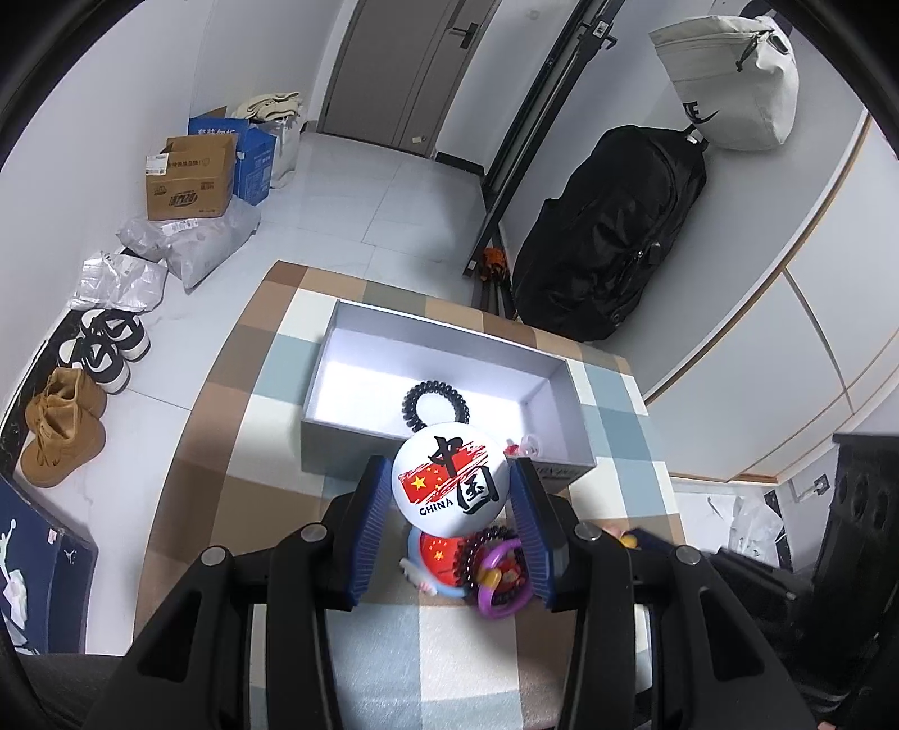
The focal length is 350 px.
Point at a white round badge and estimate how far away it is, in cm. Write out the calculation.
Pixel: (450, 472)
Endpoints: (450, 422), (450, 537)
Apparent size = 537 - 422 = 115 px
Physical size ≈ 4.1 cm
Distance = focal length × physical size / apparent size = 350 × 4.1 / 115 = 12.5 cm
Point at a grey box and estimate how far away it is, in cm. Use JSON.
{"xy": [376, 353], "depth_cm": 25.0}
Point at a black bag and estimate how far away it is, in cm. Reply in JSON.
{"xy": [591, 252], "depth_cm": 47.1}
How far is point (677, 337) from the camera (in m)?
0.440
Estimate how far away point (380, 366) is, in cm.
26.1
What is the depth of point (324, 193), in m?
1.246
